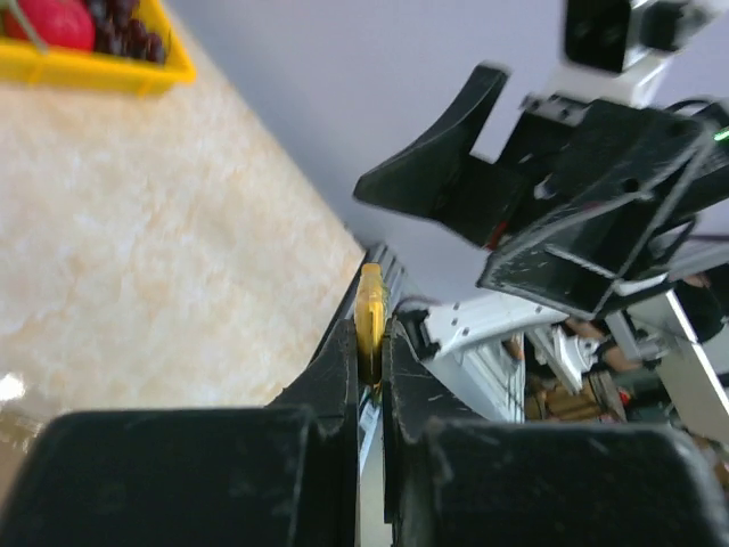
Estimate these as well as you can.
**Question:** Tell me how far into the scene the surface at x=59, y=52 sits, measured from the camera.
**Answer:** 16.9 inches.

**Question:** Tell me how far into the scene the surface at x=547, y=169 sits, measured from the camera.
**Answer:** 10.3 inches.

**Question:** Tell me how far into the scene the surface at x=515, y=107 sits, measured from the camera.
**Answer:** 28.0 inches.

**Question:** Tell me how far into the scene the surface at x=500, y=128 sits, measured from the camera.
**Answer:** 28.9 inches.

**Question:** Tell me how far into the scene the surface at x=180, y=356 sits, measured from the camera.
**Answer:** 18.6 inches.

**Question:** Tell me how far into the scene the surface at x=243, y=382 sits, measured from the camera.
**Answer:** 20.5 inches.

